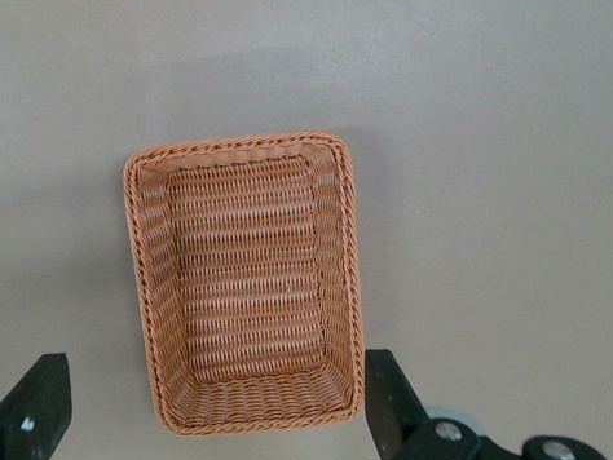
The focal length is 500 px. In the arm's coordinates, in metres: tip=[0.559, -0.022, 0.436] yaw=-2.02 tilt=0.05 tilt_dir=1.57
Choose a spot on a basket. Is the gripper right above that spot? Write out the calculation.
Basket: pixel (241, 224)
Going straight down, the gripper lands at: (253, 179)
Error right in the image ~ -0.016 m
Error up in the image ~ -0.053 m
Image right, in the arm's axes = (cos(yaw), sin(yaw)) = (cos(-2.02), sin(-2.02)) = (-0.434, -0.901)
Image up, in the arm's axes = (-sin(yaw), cos(yaw)) = (0.901, -0.434)
Move = error right * image right + error up * image up = -0.016 * (-0.434, -0.901) + (-0.053) * (0.901, -0.434) = (-0.041, 0.037) m
New position = tip + move = (0.559, -0.022) + (-0.041, 0.037) = (0.518, 0.015) m
Distance to move = sqrt((-0.041)**2 + 0.037**2) = 0.055 m
Lined up (within 0.02 m)? 0.055 >= 0.02, so no
